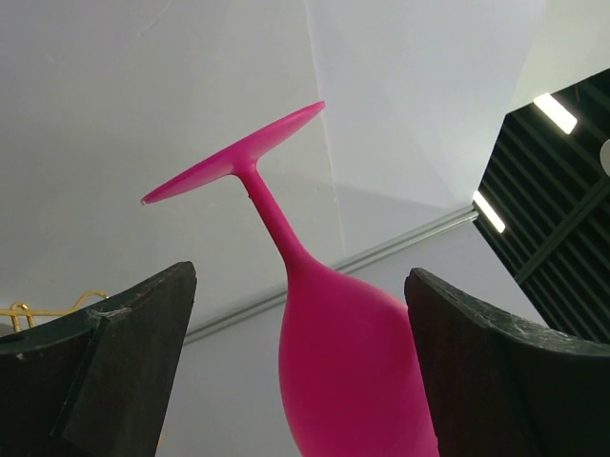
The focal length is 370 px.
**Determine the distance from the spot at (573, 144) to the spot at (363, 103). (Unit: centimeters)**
193.3 centimetres

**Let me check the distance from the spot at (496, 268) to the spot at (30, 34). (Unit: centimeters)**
95.1 centimetres

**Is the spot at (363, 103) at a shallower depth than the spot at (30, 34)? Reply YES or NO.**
NO

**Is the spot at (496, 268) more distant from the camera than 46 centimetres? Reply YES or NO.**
YES

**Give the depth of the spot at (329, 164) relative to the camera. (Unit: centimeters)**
61.9 centimetres

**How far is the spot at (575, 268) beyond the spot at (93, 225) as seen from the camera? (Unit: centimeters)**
175.1 centimetres

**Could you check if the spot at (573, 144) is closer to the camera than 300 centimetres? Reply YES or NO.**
YES

